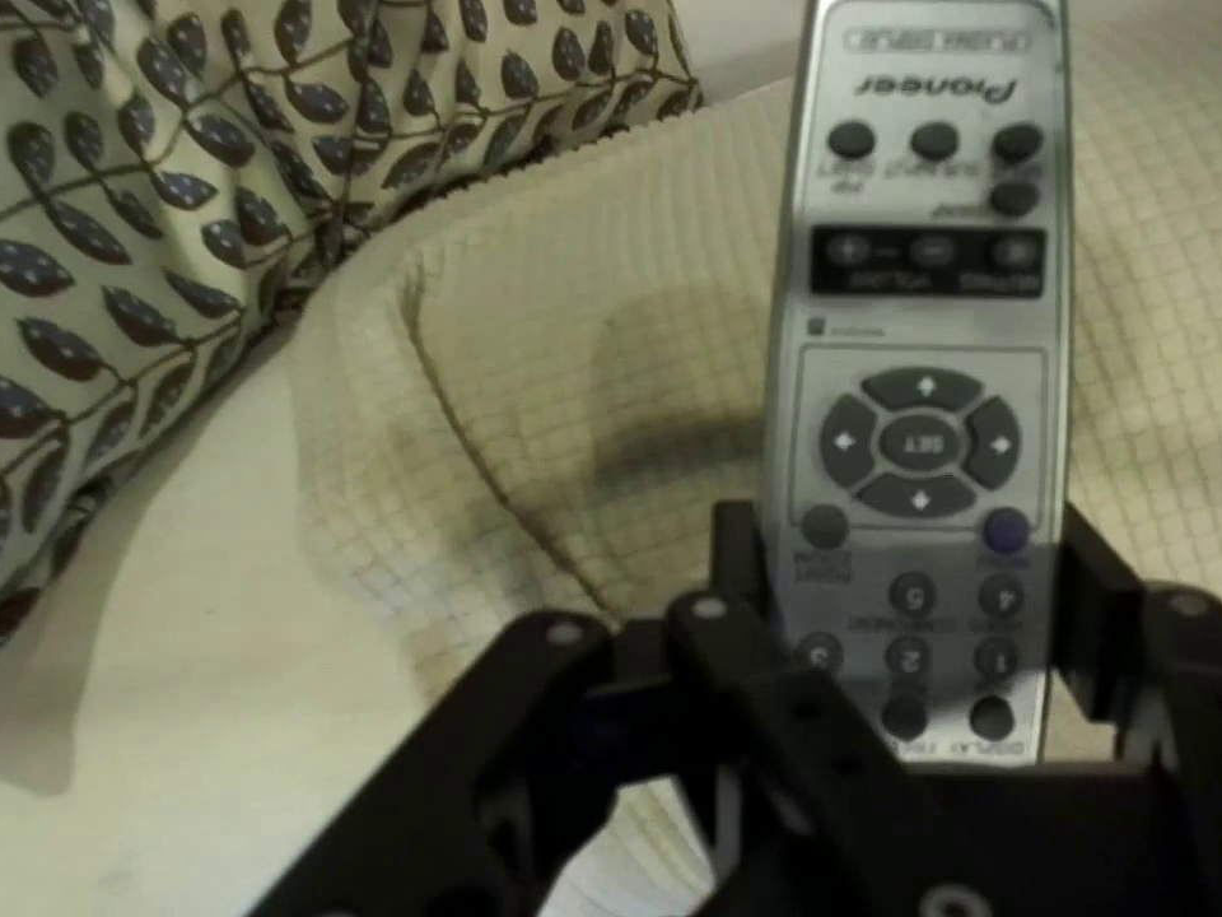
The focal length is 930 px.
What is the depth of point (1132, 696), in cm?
12.5
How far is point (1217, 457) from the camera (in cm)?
21.7
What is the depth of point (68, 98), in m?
0.239
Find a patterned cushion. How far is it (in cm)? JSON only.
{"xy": [163, 148], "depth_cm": 25.7}
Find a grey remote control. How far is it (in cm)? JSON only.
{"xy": [920, 313], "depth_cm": 14.0}
